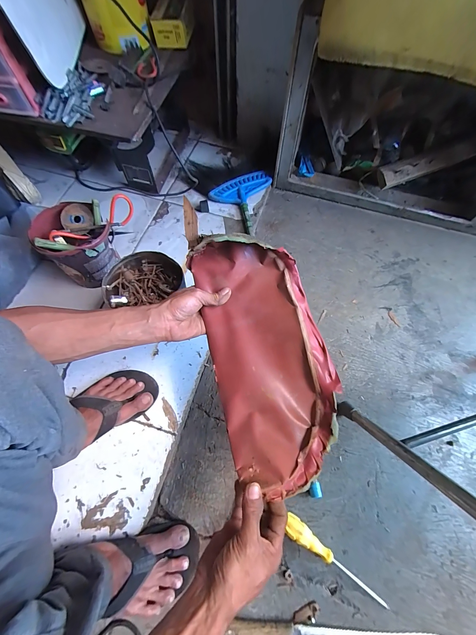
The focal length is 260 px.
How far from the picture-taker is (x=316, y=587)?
45.8 cm

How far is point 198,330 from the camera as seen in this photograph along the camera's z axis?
0.434m

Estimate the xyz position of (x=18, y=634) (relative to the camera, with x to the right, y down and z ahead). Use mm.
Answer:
(-172, 248, 204)

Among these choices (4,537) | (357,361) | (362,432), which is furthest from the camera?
(357,361)

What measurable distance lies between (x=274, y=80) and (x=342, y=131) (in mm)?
240

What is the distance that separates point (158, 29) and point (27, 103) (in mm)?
363

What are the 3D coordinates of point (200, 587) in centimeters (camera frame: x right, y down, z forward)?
(-4.2, 30.2, 29.0)

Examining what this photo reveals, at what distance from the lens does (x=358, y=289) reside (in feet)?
2.300

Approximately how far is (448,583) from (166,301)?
0.691 meters

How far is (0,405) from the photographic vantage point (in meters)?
0.208

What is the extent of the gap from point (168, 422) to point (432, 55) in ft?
2.837

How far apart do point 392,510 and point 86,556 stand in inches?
21.19

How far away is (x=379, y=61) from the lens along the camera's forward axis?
0.502 meters

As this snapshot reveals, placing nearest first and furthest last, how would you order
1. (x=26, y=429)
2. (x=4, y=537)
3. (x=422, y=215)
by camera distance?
(x=26, y=429) < (x=4, y=537) < (x=422, y=215)

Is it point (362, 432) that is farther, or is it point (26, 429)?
point (362, 432)

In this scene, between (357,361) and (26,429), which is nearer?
(26,429)

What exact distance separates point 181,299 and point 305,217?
0.580 metres

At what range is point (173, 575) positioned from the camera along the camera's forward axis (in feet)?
1.466

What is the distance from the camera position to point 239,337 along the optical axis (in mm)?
424

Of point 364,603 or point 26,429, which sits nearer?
point 26,429

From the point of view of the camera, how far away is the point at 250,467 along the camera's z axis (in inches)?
14.31

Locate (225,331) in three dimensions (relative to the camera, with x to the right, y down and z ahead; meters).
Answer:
(-0.020, 0.023, 0.430)

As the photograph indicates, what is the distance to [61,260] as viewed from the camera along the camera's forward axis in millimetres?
558
